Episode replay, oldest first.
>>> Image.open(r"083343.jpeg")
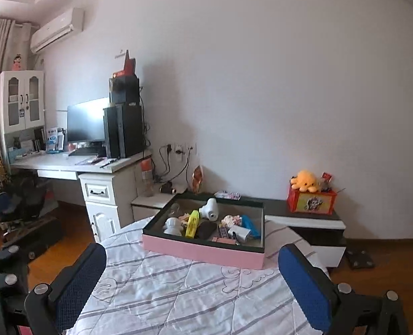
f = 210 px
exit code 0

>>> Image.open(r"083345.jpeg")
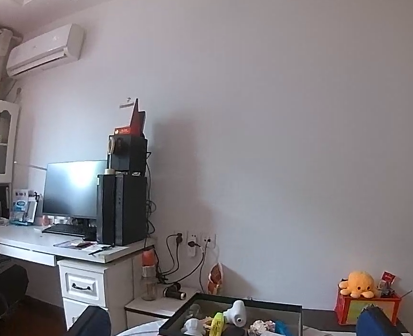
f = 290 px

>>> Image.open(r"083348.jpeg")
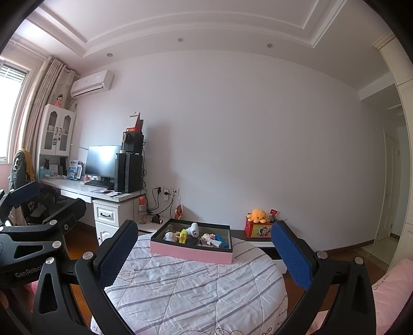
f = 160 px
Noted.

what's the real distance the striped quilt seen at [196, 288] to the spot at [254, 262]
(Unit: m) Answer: 0.23 m
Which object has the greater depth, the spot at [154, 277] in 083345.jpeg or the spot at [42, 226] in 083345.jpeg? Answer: the spot at [42, 226] in 083345.jpeg
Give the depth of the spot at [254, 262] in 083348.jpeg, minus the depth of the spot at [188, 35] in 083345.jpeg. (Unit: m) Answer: -1.37 m
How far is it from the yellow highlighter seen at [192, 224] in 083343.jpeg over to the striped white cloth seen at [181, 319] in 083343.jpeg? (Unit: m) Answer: 0.26 m
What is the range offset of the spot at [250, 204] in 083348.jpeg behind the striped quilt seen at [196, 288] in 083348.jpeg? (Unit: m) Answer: 1.24 m
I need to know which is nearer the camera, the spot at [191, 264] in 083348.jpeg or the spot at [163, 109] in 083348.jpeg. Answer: the spot at [191, 264] in 083348.jpeg
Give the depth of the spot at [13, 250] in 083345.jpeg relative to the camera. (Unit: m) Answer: 1.37 m
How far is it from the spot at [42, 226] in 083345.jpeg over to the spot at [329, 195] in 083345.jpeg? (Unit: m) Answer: 1.93 m
